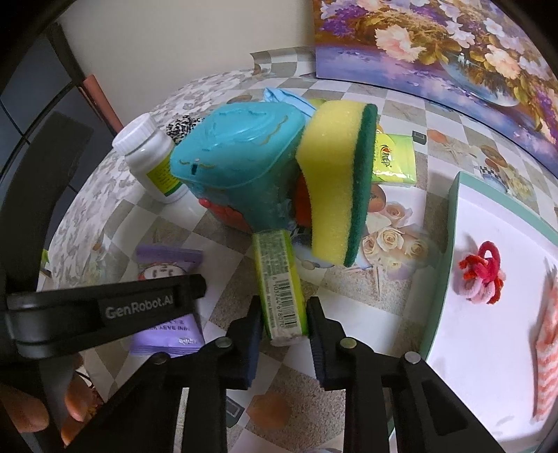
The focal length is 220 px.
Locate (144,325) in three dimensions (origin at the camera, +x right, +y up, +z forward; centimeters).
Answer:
(-5.1, -3.0, 6.3)

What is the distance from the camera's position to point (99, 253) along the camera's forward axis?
8.75 inches

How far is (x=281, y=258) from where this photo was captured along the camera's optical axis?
4.56 inches

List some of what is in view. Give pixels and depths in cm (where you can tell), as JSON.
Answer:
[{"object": "green tissue pack", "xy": [279, 282], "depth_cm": 10.9}, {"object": "yellow-and-green sponge", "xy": [339, 181], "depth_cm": 8.9}, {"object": "green-rimmed white tray", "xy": [442, 264], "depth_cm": 12.9}, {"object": "red-pink hair tie", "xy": [481, 271]}, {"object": "pink striped cloth", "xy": [547, 351]}, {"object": "teal toy box", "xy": [236, 156], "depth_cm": 10.5}]

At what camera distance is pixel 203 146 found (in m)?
0.114

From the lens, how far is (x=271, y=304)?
4.10 inches

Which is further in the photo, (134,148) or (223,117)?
(134,148)

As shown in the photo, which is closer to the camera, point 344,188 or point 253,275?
point 344,188

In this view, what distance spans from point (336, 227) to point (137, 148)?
19.2cm

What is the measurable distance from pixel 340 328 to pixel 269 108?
0.136 m

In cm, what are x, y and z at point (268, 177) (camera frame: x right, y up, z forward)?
(-0.8, 3.7, 11.2)

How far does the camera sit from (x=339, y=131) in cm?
8.0

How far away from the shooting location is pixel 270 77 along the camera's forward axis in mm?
362

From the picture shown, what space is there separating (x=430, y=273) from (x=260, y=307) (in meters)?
0.129

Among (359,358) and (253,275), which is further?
(253,275)

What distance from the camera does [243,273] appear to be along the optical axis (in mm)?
167

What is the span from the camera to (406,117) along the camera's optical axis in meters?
0.221

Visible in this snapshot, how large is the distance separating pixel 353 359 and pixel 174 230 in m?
0.203
